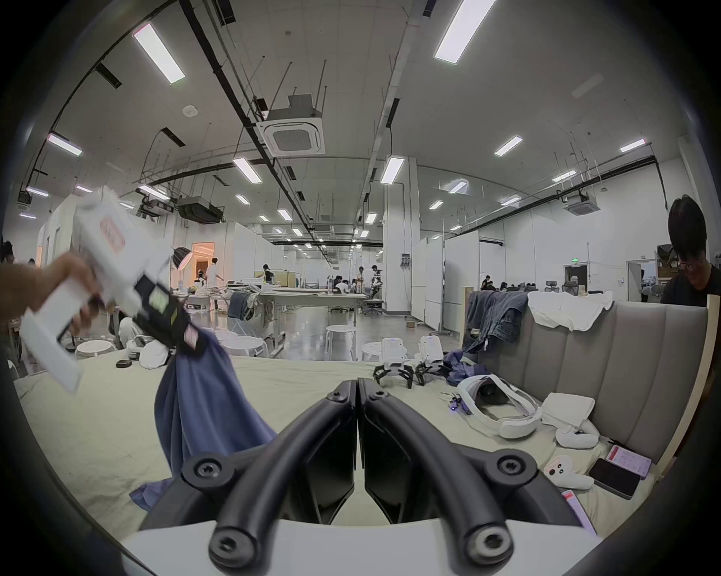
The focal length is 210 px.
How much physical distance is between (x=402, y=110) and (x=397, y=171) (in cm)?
171.3

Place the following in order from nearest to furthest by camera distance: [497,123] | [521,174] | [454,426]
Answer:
[454,426], [497,123], [521,174]

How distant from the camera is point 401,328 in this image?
4.327 meters

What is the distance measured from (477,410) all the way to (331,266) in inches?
284.05

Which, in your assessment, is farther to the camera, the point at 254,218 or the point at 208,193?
the point at 254,218

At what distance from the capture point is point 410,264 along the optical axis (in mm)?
6092

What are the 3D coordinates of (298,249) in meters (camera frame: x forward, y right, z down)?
(7.505, -2.274, -1.410)

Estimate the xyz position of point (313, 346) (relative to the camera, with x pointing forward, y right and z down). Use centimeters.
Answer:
(299.0, -69.4, 85.0)

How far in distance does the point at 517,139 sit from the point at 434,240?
13.908 feet

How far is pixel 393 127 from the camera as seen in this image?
456.4 centimetres

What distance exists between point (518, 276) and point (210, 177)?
1138.9 cm

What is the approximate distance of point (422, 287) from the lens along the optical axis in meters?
4.816

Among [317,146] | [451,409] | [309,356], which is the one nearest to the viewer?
[451,409]

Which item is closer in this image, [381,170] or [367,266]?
[381,170]

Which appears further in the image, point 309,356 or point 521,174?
point 521,174

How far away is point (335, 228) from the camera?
25.599 feet

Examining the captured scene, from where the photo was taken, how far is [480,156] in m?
5.223

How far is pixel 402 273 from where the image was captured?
6.126 metres

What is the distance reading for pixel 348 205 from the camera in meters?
7.708

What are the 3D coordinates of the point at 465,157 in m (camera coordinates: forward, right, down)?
(5.439, 3.342, -4.186)

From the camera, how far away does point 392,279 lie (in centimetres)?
613.7

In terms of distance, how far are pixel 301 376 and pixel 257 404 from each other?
0.272 meters

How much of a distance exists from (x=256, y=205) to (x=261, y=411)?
838.8 centimetres
